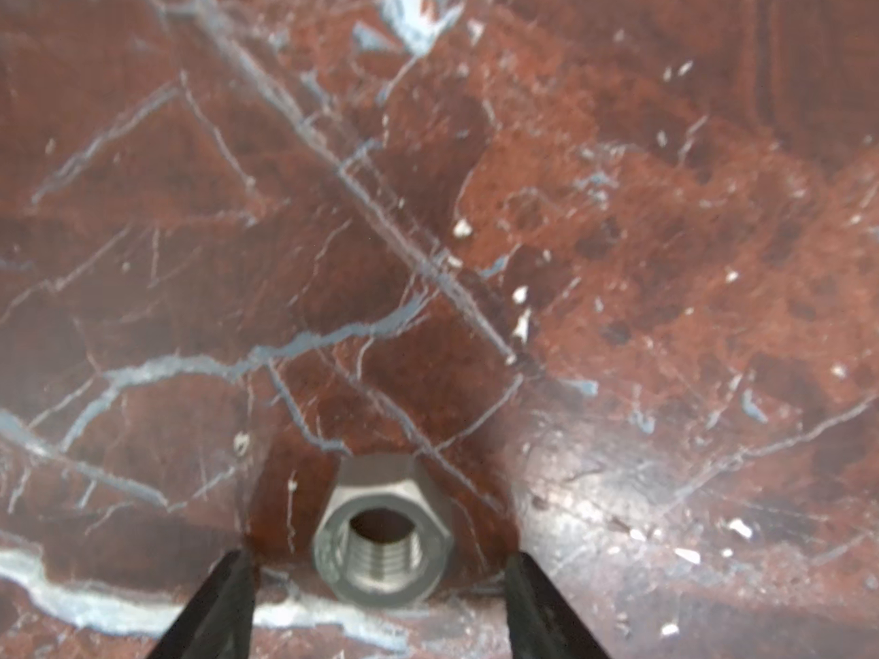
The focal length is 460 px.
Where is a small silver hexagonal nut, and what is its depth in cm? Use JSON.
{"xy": [383, 539], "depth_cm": 9.5}
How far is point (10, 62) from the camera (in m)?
0.078
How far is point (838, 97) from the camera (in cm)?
7.5
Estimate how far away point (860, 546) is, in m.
0.092
